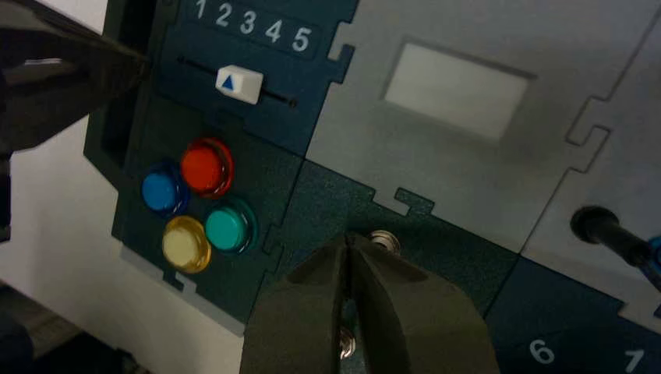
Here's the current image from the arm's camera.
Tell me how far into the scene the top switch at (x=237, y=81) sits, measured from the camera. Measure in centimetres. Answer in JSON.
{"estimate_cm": 14.7}
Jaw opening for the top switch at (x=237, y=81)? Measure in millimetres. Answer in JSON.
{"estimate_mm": 14}
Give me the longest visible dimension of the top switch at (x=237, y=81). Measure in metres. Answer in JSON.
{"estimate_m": 0.020}
